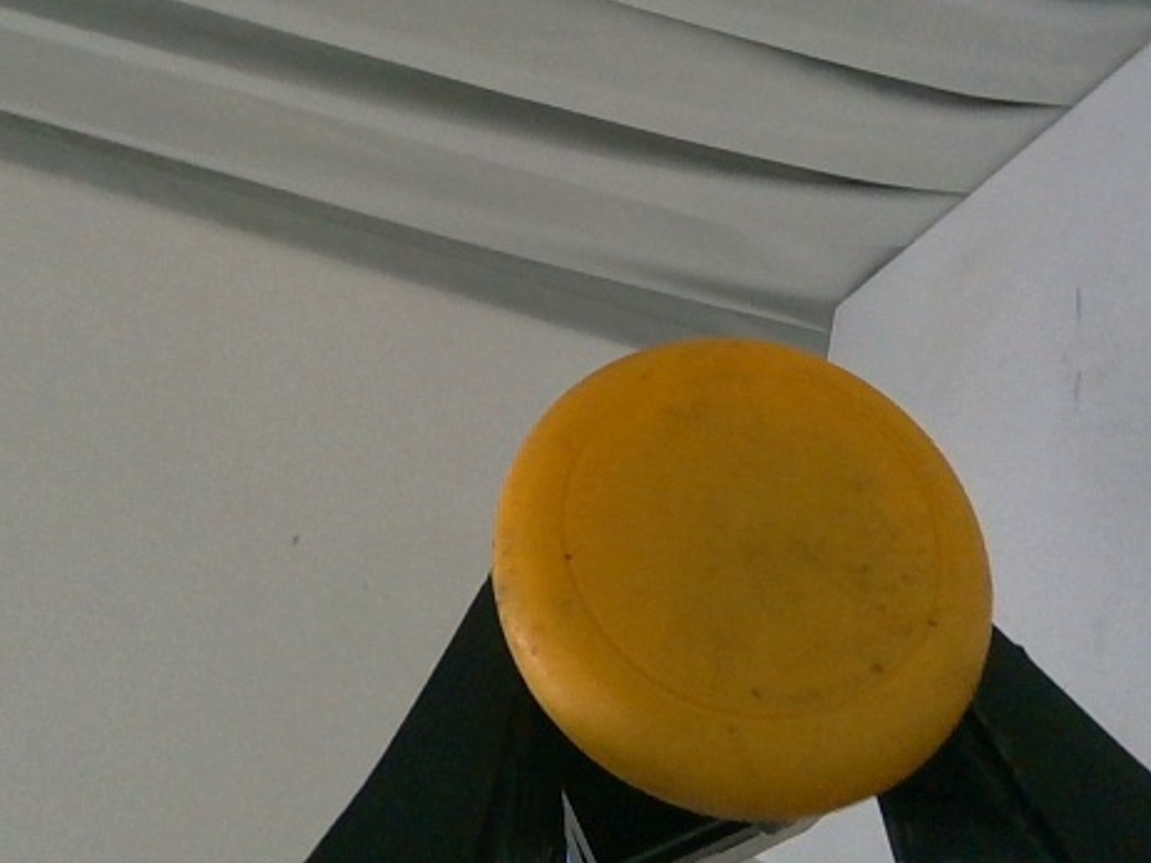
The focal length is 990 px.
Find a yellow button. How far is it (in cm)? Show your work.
Location: (744, 578)
Opposite edges: (495, 580), (988, 580)
Apparent size = 988 - 495 = 493 px
True size ≈ 3.6 cm
Distance from the camera = focal length · true size / apparent size = 990 · 3.6 / 493 = 7.2 cm
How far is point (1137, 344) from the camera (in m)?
0.47
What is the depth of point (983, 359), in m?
0.61
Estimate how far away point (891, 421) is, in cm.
7.8
